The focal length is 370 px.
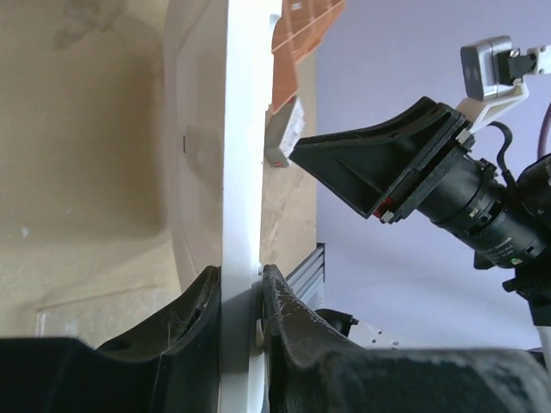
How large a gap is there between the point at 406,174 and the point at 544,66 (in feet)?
0.37

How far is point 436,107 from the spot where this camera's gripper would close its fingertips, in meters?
0.20

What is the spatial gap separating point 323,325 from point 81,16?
31.8 cm

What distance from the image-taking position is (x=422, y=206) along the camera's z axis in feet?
0.98

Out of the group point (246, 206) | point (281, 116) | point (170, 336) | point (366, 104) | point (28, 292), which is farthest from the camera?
point (366, 104)

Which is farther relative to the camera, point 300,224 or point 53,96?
point 300,224

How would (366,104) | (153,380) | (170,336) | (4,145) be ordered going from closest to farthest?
(153,380) → (170,336) → (4,145) → (366,104)

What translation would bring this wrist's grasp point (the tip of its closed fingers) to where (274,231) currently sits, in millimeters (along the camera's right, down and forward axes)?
(10, 18, 503)

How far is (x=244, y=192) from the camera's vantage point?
10.4 cm

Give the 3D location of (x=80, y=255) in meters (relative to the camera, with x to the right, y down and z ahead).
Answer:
(-0.166, 0.042, 0.307)

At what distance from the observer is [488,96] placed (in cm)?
27.4

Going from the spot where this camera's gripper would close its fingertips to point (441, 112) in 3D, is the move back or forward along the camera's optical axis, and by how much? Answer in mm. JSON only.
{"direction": "forward", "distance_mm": 116}

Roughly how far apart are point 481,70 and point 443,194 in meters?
0.09

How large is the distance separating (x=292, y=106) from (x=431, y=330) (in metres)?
0.58

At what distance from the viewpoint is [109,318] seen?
340mm

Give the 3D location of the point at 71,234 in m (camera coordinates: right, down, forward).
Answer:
(-0.169, 0.023, 0.299)

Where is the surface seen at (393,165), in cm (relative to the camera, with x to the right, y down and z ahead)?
(9.0, -3.1, 28.6)

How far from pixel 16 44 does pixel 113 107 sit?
0.09 m

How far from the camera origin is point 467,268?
2.445 feet

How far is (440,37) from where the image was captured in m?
0.66

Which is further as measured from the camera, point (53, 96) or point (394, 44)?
point (394, 44)

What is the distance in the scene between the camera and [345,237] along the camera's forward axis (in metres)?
0.85

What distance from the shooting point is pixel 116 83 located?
0.33 meters

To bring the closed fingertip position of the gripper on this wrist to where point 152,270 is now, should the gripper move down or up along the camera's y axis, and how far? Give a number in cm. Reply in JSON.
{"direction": "down", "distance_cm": 4.2}

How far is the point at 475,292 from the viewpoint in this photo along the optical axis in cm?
75.0

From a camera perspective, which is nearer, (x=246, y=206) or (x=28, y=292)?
(x=246, y=206)
